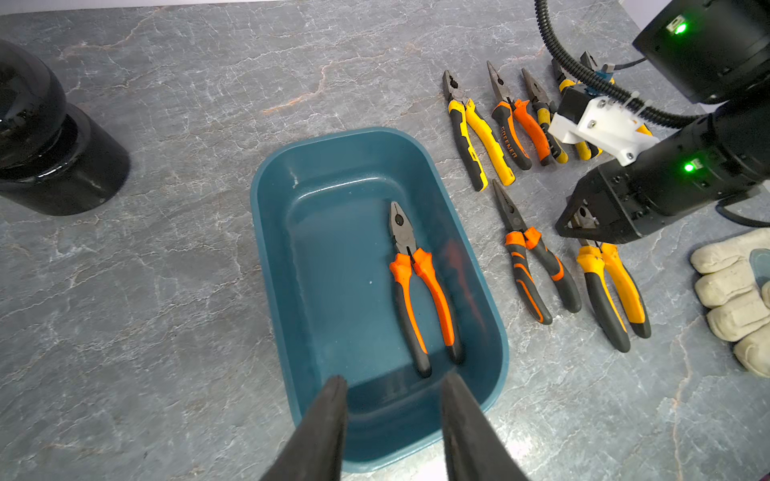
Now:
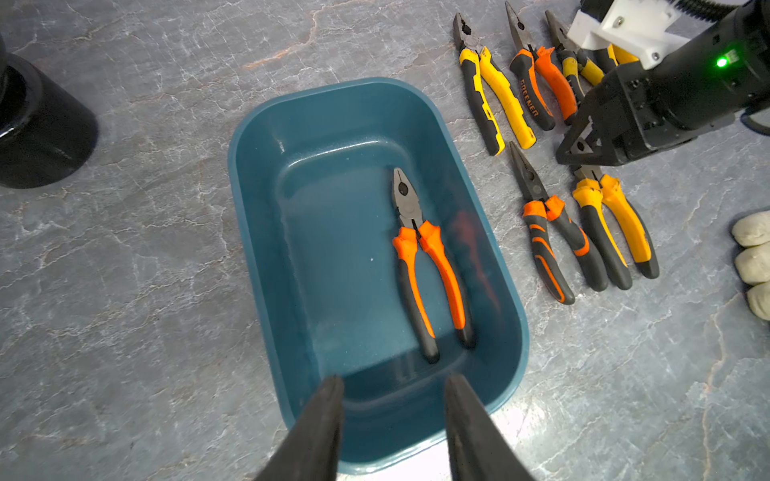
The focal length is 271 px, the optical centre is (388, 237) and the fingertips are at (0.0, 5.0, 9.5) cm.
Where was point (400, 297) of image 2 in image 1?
[396, 316]
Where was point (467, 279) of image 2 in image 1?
[456, 301]
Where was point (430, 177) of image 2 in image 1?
[422, 210]
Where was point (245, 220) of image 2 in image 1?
[264, 246]
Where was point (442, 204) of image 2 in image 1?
[434, 233]
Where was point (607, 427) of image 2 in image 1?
[586, 440]
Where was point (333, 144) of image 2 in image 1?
[338, 179]
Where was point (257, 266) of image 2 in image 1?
[273, 286]
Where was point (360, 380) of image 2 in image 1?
[359, 393]
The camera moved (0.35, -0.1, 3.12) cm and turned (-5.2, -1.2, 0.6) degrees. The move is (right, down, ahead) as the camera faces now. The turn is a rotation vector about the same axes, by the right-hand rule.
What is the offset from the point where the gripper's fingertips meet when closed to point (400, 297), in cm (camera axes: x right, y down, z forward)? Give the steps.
Same point in image 1: (396, 316)
Lens distortion: small
With the camera's turn undone = (396, 316) rotated by (5.2, 1.2, -0.6) degrees = (402, 290)
Parallax in y = 290 - 297 = -7 px, too small to triangulate
Depth by eye: about 24.1 cm
Right of the camera: about 1.0 cm
Down from the camera: about 5.1 cm
From the fingertips = (right, down, depth) - fingertips = (1.0, 5.1, 24.1) - (0.0, 5.0, 9.5) = (1.0, 0.1, 14.6) cm
Between the fingers? no
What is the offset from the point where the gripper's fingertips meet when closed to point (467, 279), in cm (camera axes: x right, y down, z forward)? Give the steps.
Same point in image 1: (456, 301)
Lens distortion: small
With the camera's turn undone = (456, 301) rotated by (5.2, 1.2, -0.6) degrees = (461, 275)
Parallax in x = 461 - 467 = -6 px, too small to triangulate
Depth by eye: about 23.5 cm
Right of the camera: about 6.9 cm
Down from the camera: about 3.5 cm
From the fingertips = (right, down, depth) - fingertips = (6.9, 3.5, 23.5) - (0.0, 5.0, 9.5) = (6.9, -1.5, 14.0) cm
Between the fingers? no
